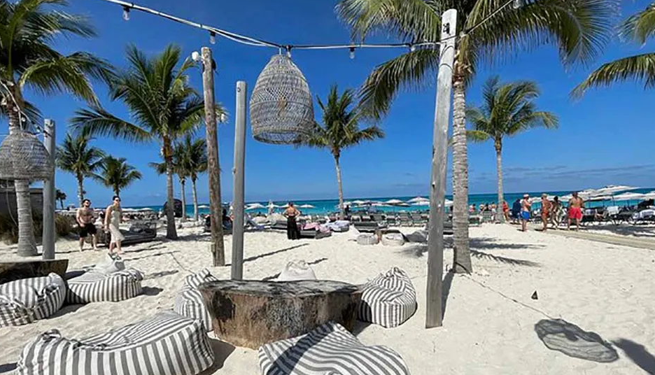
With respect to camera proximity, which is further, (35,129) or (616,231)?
(616,231)

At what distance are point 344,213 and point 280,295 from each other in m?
18.6

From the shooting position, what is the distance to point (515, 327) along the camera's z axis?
12.1 ft

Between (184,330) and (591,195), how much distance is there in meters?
28.8

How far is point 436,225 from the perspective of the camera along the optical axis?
376 centimetres

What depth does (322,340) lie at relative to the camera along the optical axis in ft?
9.29

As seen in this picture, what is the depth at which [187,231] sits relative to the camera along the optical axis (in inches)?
652

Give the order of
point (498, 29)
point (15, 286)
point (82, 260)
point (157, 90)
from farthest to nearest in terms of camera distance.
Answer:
1. point (157, 90)
2. point (82, 260)
3. point (498, 29)
4. point (15, 286)

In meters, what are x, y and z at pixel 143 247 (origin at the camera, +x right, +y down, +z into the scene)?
(-5.58, 1.82, 10.42)

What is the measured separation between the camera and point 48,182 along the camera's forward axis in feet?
24.6

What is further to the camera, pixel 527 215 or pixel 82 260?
pixel 527 215

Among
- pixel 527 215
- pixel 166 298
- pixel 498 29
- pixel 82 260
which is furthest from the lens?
pixel 527 215

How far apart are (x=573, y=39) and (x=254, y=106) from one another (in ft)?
20.4

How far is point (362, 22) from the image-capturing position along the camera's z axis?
6.06 meters

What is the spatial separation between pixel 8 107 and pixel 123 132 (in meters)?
4.99

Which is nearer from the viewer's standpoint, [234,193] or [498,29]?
[234,193]

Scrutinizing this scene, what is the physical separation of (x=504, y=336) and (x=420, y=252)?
5.29 metres

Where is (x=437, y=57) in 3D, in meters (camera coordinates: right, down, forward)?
(2.32, -2.74, 7.20)

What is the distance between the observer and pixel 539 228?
609 inches

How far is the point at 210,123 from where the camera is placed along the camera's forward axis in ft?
25.7

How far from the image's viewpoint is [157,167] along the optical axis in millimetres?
31802

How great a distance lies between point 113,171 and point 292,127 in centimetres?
3583

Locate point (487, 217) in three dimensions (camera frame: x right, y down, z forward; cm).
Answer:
(990, 184, 2108)
